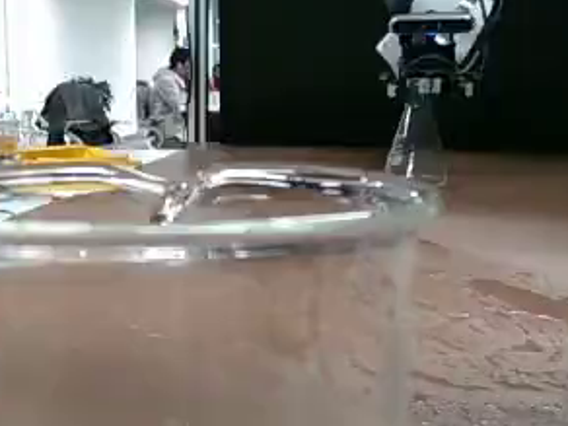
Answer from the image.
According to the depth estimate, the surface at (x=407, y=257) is 14cm from the camera.
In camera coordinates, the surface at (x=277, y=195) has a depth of 21cm.
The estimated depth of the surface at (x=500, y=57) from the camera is 161cm.
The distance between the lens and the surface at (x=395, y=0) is 111cm.
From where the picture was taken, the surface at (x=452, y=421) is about 32cm away.
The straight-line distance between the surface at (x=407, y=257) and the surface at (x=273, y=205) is 6cm.
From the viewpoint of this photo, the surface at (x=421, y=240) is 69cm away.
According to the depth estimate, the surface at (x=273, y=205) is 19cm from the camera.
